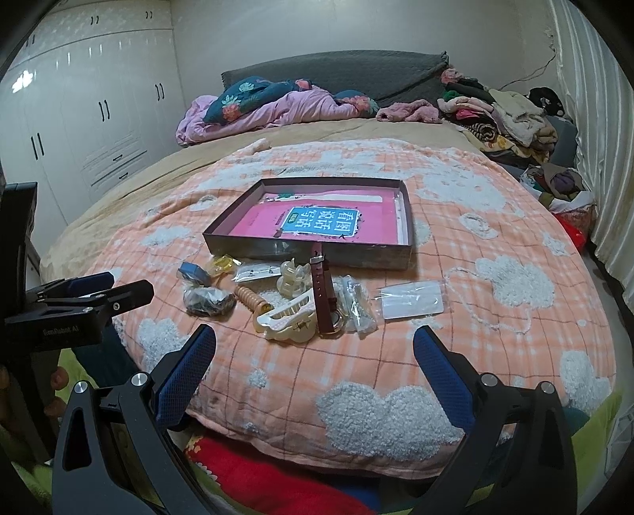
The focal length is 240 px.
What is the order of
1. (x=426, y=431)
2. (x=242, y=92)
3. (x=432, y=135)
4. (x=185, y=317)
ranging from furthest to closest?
(x=242, y=92) → (x=432, y=135) → (x=185, y=317) → (x=426, y=431)

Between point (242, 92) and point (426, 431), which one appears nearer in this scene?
point (426, 431)

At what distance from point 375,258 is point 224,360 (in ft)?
0.71

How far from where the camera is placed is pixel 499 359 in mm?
188

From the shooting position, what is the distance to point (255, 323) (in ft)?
0.85

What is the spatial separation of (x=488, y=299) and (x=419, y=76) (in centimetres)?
211.4

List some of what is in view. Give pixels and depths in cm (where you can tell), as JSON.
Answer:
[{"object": "brown watch strap", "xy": [323, 293], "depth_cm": 25.1}, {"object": "shallow dark box", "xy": [305, 254]}]

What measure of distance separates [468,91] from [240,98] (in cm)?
165.4

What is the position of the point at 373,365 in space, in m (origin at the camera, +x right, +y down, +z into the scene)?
(0.057, 0.102, 0.217)

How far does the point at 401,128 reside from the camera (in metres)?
1.10

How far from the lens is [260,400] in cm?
21.7

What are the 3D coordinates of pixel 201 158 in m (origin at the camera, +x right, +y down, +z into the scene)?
(-0.560, -0.505, 1.034)

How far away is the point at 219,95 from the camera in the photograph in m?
2.13

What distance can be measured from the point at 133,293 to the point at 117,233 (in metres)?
0.52

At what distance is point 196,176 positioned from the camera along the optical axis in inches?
29.50

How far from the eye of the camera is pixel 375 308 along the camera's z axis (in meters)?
0.27

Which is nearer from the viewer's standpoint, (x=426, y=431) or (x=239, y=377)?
(x=426, y=431)

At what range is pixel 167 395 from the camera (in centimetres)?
6.6
